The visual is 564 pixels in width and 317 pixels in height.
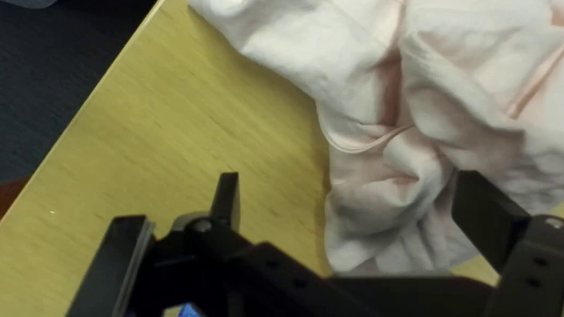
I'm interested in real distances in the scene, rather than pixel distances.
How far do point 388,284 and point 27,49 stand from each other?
3.561 feet

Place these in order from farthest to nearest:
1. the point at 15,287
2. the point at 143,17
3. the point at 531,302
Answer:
the point at 143,17
the point at 15,287
the point at 531,302

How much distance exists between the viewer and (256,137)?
0.248 metres

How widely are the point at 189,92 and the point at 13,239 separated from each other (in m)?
0.159

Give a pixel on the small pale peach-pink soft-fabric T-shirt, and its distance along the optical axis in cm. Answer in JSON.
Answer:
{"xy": [446, 75], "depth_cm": 16.2}

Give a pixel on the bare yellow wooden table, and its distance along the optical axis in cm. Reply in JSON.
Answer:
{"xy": [159, 129], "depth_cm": 24.3}

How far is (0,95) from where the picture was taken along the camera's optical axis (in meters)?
0.966

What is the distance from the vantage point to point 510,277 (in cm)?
8.4

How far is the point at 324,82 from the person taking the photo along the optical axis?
0.198m

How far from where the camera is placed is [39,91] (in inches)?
38.19

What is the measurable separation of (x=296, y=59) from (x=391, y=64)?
49mm

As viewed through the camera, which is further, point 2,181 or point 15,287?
point 2,181

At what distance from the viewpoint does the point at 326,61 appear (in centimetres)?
19.3

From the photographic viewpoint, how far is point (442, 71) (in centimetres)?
16.2

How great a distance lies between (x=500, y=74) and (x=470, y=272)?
177 mm

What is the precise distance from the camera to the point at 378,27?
0.640ft

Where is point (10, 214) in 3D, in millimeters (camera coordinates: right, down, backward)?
(-178, 36, -259)

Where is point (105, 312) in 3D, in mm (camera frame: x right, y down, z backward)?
(-35, 31, -80)

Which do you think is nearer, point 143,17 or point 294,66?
point 294,66
